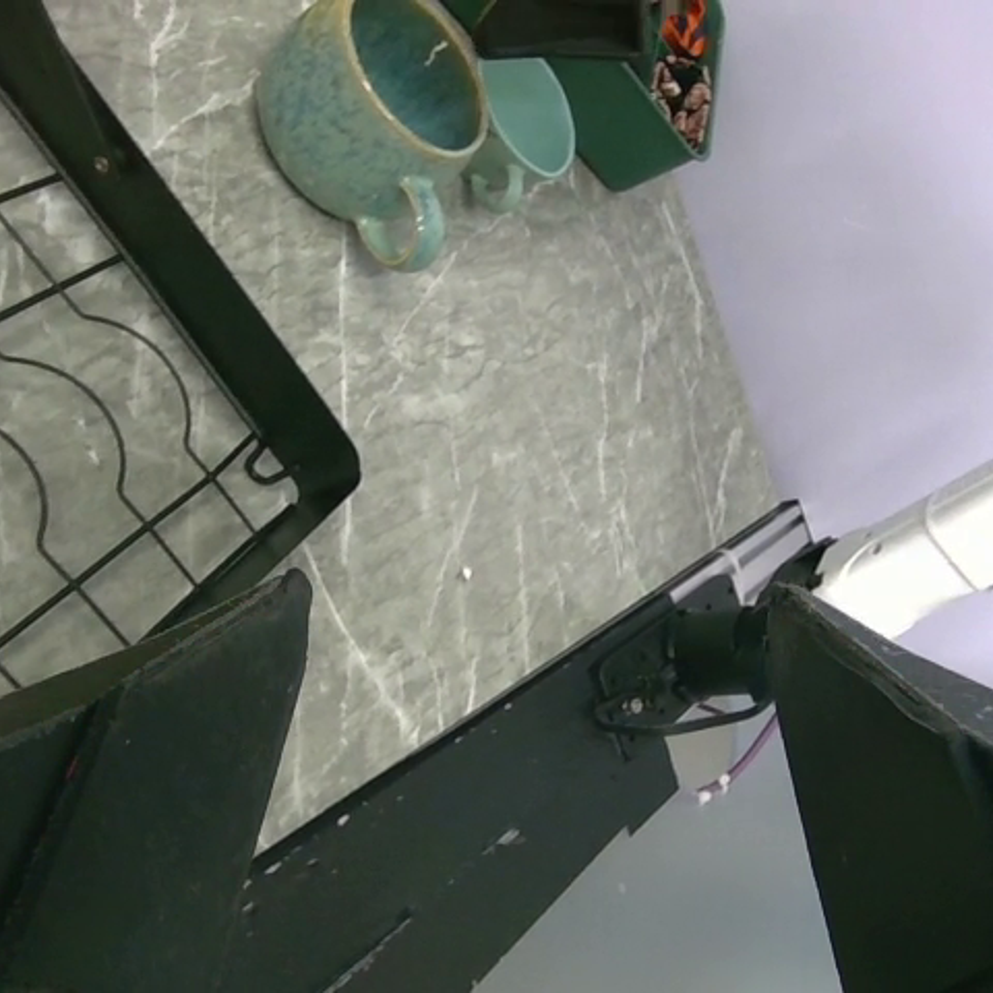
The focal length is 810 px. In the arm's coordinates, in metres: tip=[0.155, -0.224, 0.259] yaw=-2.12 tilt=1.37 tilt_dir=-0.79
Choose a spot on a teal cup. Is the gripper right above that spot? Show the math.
Teal cup: pixel (385, 160)
Where the gripper would land: (44, 700)
Gap right in the image ~ 0.067 m
Gap up in the image ~ 0.264 m
Image right, in the arm's axes = (cos(yaw), sin(yaw)) = (cos(-2.12), sin(-2.12)) = (-0.522, -0.853)
Image up, in the arm's axes = (-sin(yaw), cos(yaw)) = (0.853, -0.522)
Move = gap right * image right + gap up * image up = 0.067 * (-0.522, -0.853) + 0.264 * (0.853, -0.522) = (0.190, -0.195) m
Target = tip + move = (0.155, -0.224) + (0.190, -0.195) = (0.345, -0.419) m
Distance to move = sqrt(0.190**2 + (-0.195)**2) = 0.272 m
Lined up (within 0.02 m)? 0.272 >= 0.02, so no
